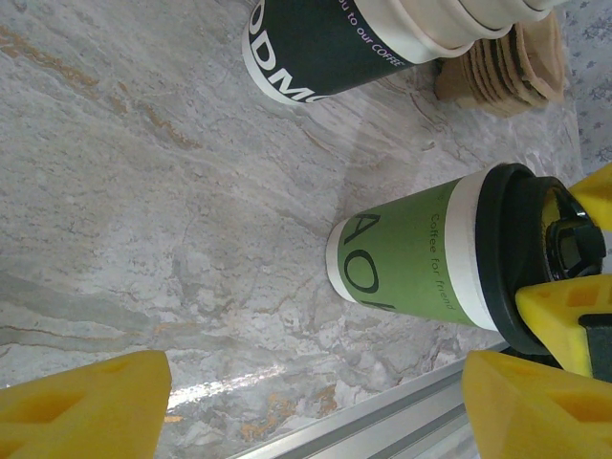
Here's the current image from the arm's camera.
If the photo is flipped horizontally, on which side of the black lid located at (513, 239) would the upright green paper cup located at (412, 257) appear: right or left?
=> right
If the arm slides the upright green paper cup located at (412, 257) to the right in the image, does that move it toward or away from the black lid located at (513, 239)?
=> toward
